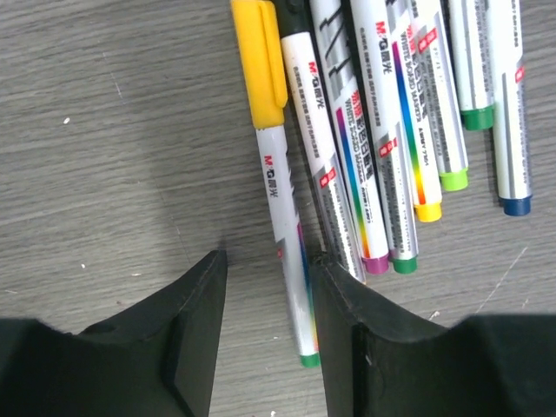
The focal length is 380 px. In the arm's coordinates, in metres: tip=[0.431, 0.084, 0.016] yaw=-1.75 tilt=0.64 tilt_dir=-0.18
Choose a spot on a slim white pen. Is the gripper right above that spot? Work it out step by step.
Slim white pen: pixel (374, 41)
Spot straight below the gripper: (266, 257)
Error right in the image ≈ 0.034 m
Error up in the image ≈ 0.077 m
Image right, in the arm's axes = (cos(yaw), sin(yaw)) = (cos(-1.75), sin(-1.75)) = (-0.178, -0.984)
Image up, in the arm's axes = (-sin(yaw), cos(yaw)) = (0.984, -0.178)
Move = error right × image right + error up × image up = 0.034 × (-0.178, -0.984) + 0.077 × (0.984, -0.178) = (0.070, -0.047) m
New position = tip + move = (0.431, 0.084) + (0.070, -0.047) = (0.501, 0.037) m
Length of the move = √(0.070² + (-0.047)²) = 0.084 m
Lined up (within 0.02 m)? 0.084 ≥ 0.02, so no
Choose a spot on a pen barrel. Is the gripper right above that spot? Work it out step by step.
Pen barrel: pixel (272, 139)
Spot straight below the gripper: (266, 257)
Error right in the image ≈ 0.003 m
Error up in the image ≈ 0.047 m
Image right, in the arm's axes = (cos(yaw), sin(yaw)) = (cos(-1.75), sin(-1.75)) = (-0.178, -0.984)
Image up, in the arm's axes = (-sin(yaw), cos(yaw)) = (0.984, -0.178)
Move = error right × image right + error up × image up = 0.003 × (-0.178, -0.984) + 0.047 × (0.984, -0.178) = (0.046, -0.011) m
New position = tip + move = (0.431, 0.084) + (0.046, -0.011) = (0.477, 0.073) m
Length of the move = √(0.046² + (-0.011)²) = 0.047 m
Lined up (within 0.02 m)? 0.047 ≥ 0.02, so no
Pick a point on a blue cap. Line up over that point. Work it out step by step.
Blue cap: pixel (518, 208)
Spot straight below the gripper: (266, 257)
Error right in the image ≈ 0.091 m
Error up in the image ≈ 0.023 m
Image right, in the arm's axes = (cos(yaw), sin(yaw)) = (cos(-1.75), sin(-1.75)) = (-0.178, -0.984)
Image up, in the arm's axes = (-sin(yaw), cos(yaw)) = (0.984, -0.178)
Move = error right × image right + error up × image up = 0.091 × (-0.178, -0.984) + 0.023 × (0.984, -0.178) = (0.006, -0.094) m
New position = tip + move = (0.431, 0.084) + (0.006, -0.094) = (0.437, -0.010) m
Length of the move = √(0.006² + (-0.094)²) = 0.094 m
Lined up before the move (within 0.02 m)? 0.094 ≥ 0.02, so no
